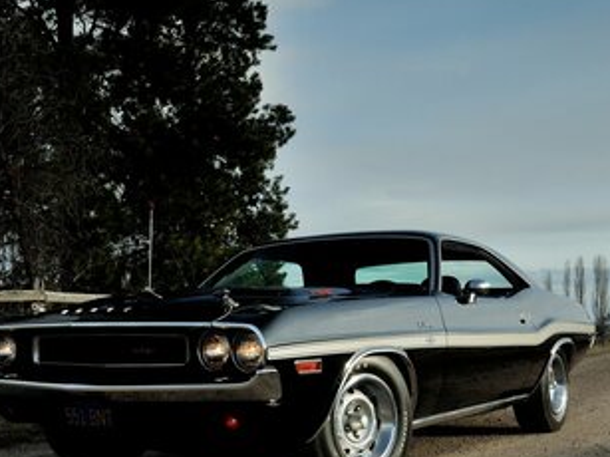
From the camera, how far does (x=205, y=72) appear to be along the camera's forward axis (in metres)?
21.1

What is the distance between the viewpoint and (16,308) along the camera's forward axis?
12251 mm

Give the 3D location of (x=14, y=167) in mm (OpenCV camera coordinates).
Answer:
(-4844, -1018, 14224)

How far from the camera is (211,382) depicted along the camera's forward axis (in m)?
3.89

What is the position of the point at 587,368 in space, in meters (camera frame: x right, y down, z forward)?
(5.05, 2.54, 16.07)

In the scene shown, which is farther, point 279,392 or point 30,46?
point 30,46

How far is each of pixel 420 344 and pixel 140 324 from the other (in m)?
1.70

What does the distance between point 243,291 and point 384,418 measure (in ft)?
3.91

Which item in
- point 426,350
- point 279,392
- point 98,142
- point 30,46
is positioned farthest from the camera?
point 98,142

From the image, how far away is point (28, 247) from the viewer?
14.3 metres

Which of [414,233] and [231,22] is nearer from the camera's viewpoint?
[414,233]

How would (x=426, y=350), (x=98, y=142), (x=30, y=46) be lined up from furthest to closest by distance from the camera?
(x=98, y=142), (x=30, y=46), (x=426, y=350)

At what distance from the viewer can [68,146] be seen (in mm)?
16347

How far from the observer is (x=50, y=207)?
15.4 m

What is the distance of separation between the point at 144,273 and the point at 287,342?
16678 millimetres

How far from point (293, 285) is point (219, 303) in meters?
1.36

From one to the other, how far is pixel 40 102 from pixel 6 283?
145 inches

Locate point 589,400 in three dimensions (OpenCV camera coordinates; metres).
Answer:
(3.06, 1.87, 9.66)

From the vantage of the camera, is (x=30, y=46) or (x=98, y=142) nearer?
(x=30, y=46)

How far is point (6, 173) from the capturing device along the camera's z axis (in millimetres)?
13977

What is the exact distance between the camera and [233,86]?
2138cm

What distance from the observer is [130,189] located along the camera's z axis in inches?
796

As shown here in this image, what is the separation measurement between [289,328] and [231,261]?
2166 millimetres
